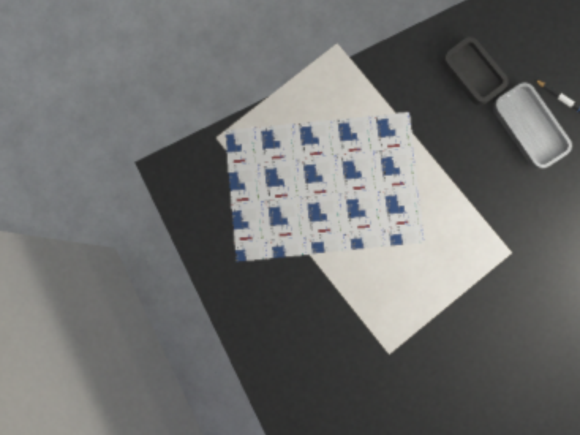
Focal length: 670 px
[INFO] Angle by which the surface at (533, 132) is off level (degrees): 0
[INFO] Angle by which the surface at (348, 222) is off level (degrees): 0
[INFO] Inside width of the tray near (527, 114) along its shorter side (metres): 0.058
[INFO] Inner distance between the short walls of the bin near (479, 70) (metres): 0.086
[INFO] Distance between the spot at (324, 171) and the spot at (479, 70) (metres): 0.298
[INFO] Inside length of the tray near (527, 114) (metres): 0.123
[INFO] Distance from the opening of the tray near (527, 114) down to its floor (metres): 0.016
